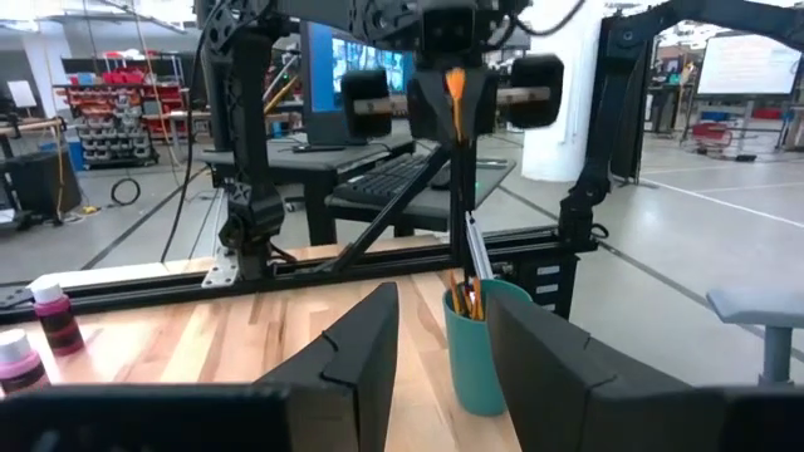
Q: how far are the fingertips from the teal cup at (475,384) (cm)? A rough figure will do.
33cm
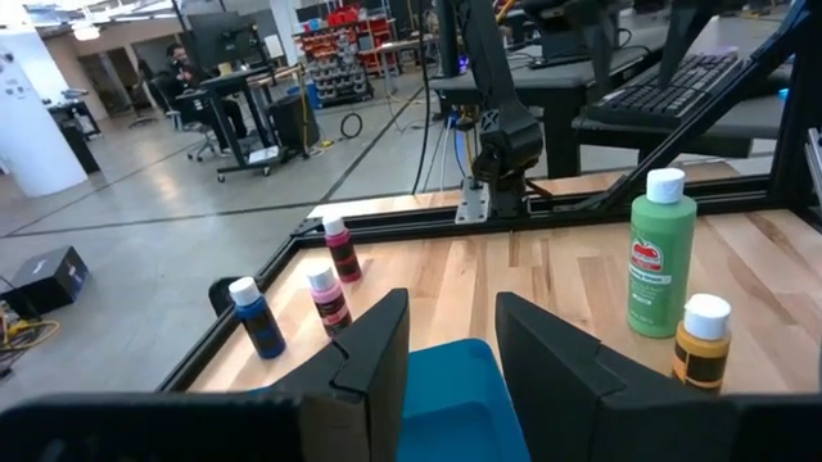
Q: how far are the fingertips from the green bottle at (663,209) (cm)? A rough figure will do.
31cm
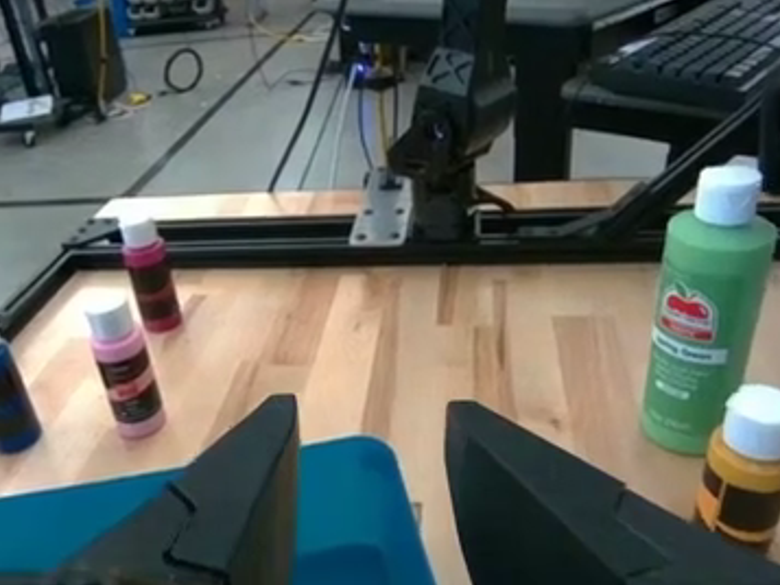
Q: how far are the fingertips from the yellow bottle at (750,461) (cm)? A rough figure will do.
26cm
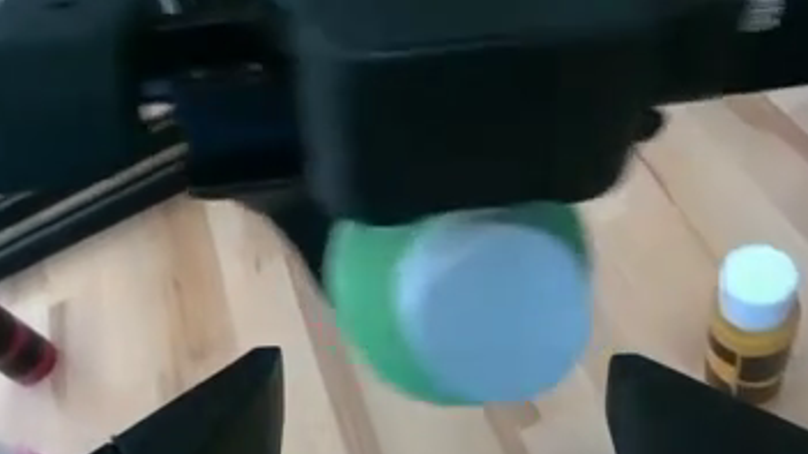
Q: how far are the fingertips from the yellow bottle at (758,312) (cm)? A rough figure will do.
21cm
